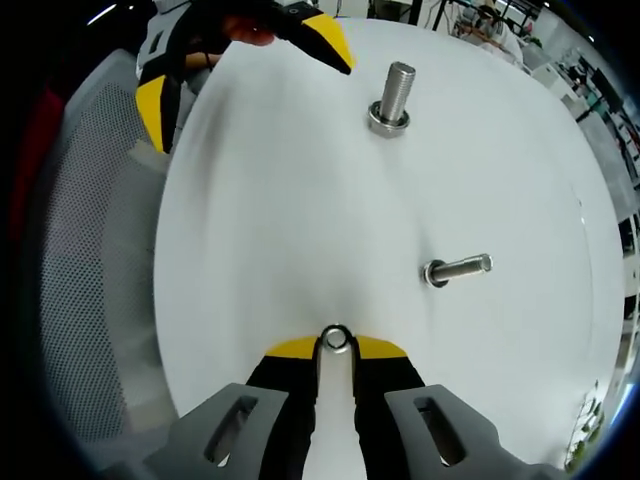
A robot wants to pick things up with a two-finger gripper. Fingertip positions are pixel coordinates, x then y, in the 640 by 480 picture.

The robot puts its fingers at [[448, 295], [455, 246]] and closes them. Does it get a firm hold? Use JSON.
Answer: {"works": true}

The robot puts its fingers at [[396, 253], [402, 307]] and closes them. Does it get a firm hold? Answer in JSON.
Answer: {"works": false, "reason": "misses"}

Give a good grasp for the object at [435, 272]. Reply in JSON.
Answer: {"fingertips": [[442, 294], [465, 247]]}

